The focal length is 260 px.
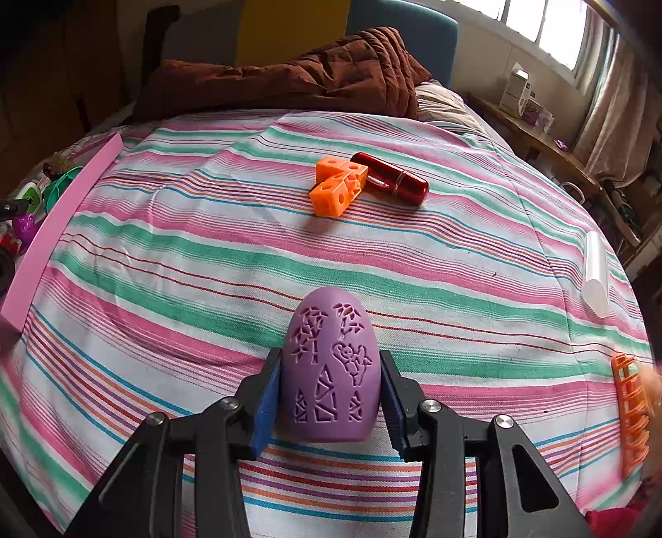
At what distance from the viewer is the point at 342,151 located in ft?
0.795

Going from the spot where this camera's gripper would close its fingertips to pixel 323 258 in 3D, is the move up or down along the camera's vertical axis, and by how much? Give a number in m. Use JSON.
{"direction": "up", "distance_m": 0.057}

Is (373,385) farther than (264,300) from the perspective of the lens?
No

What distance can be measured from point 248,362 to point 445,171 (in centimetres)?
27.6

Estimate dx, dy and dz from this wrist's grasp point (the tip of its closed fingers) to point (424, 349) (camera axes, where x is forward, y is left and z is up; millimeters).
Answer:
(2, -52, 4)

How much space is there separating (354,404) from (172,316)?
10.9cm

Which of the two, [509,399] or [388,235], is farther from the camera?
[388,235]

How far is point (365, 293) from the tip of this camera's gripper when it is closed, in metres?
0.044

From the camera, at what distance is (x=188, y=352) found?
115 millimetres

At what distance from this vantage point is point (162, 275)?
0.138 m

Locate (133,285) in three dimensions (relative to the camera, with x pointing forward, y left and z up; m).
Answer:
(0.131, 0.129, 0.003)

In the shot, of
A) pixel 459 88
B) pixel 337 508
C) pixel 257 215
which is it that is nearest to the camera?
pixel 337 508

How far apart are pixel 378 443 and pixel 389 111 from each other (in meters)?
0.422

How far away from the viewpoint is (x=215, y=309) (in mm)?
131

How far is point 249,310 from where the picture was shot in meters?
0.134

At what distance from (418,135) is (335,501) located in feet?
1.287

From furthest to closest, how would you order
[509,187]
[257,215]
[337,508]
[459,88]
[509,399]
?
[459,88], [509,187], [257,215], [509,399], [337,508]

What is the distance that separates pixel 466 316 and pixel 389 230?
0.271 ft

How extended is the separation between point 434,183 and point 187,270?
237mm

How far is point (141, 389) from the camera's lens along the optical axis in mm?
98

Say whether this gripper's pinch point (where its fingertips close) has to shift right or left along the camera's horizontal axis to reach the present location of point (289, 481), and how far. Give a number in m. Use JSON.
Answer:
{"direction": "left", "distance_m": 0.019}

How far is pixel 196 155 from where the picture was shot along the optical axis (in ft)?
0.724

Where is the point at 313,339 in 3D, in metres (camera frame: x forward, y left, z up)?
(0.103, 0.007, -0.020)

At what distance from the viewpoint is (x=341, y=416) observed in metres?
0.088

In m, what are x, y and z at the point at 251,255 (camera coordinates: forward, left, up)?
(0.155, 0.049, 0.022)

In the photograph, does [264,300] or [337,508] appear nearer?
[337,508]

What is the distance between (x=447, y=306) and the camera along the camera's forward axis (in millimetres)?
148
